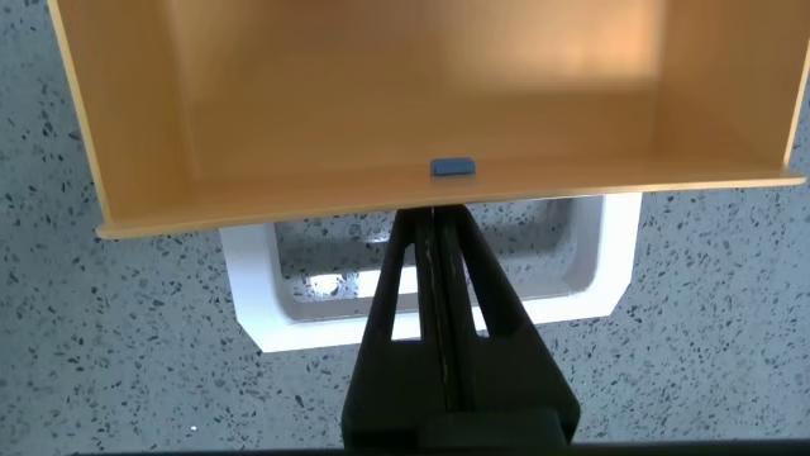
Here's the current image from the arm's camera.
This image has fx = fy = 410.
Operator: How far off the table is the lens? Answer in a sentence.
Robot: The camera is 6.8 inches above the table.
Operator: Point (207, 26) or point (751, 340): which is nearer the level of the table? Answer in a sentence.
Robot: Of point (207, 26) and point (751, 340), point (751, 340) is lower.
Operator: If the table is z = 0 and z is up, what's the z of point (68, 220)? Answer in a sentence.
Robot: Relative to the table, the height of point (68, 220) is 0.0 inches.
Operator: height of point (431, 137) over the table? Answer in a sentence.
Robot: Point (431, 137) is 1.2 inches above the table.
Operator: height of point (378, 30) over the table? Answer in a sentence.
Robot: Point (378, 30) is 1.0 inches above the table.
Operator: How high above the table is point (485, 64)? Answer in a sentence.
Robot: Relative to the table, the height of point (485, 64) is 1.1 inches.
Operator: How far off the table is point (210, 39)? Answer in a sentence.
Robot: Measured up from the table, point (210, 39) is at 0.9 inches.
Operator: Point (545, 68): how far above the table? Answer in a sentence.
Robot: Measured up from the table, point (545, 68) is at 1.2 inches.
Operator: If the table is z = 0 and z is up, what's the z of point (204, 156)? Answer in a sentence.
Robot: Point (204, 156) is 1.1 inches above the table.
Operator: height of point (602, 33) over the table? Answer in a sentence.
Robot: Relative to the table, the height of point (602, 33) is 1.1 inches.
